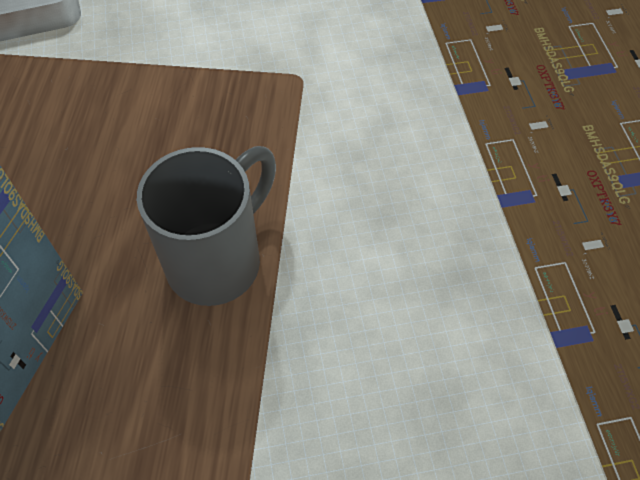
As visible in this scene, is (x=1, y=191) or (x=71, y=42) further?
(x=71, y=42)

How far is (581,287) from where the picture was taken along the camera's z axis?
58.59 inches

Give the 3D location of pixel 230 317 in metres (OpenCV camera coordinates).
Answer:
(-0.061, 0.053, 0.475)

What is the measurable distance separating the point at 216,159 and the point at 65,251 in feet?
0.480

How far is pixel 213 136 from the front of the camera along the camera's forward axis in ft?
1.825

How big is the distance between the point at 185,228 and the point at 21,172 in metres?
0.146

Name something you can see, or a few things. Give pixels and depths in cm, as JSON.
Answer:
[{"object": "mug", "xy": [200, 207], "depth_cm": 49.0}]

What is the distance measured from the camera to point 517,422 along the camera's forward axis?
439mm

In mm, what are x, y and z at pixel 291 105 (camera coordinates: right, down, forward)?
(-24, -111, 573)

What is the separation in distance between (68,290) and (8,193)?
11.0 centimetres

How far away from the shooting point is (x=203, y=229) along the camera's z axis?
50.7 centimetres

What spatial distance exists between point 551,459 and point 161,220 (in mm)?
293

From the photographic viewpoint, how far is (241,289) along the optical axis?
1.569 ft

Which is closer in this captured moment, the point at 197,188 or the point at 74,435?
the point at 74,435

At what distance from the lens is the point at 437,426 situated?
0.438 metres

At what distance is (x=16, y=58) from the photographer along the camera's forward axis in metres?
0.599

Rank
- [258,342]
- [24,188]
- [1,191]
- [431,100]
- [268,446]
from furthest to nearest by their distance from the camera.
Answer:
1. [431,100]
2. [24,188]
3. [258,342]
4. [268,446]
5. [1,191]

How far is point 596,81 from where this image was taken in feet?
5.884
